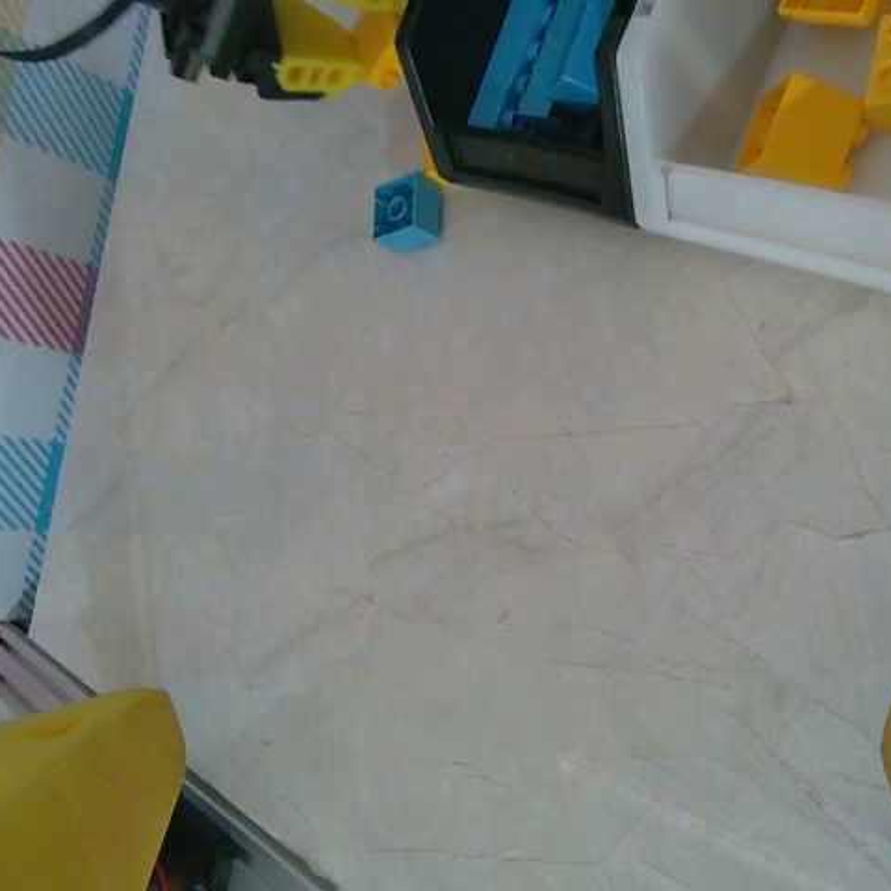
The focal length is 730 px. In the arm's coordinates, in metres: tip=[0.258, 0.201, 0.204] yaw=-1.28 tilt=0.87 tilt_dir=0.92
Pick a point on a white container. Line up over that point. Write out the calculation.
White container: pixel (806, 205)
Going straight down, the gripper lands at: (856, 642)
Gap right in the image ≈ 0.008 m (as if seen from straight overhead; perspective puts the point's pixel left of the landing spot)
Gap up in the image ≈ 0.136 m
Image right, in the arm's axes = (cos(yaw), sin(yaw)) = (cos(-1.28), sin(-1.28)) = (0.287, -0.958)
Image up, in the arm's axes = (-sin(yaw), cos(yaw)) = (0.958, 0.287)
Move = gap right · image right + gap up · image up = 0.008 · (0.287, -0.958) + 0.136 · (0.958, 0.287) = (0.133, 0.031) m
Goal = tip + move = (0.258, 0.201) + (0.133, 0.031) = (0.391, 0.232) m
Distance to move = √(0.133² + 0.031²) = 0.137 m
Lined up before moving (within 0.02 m)? 0.137 ≥ 0.02, so no
